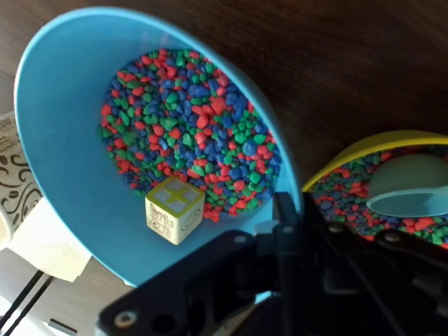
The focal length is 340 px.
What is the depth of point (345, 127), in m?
0.262
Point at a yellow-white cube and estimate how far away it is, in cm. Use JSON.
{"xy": [175, 210], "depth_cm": 23.1}
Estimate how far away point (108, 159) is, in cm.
25.9
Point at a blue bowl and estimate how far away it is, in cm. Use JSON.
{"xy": [67, 145], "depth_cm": 23.0}
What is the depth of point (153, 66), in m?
0.221
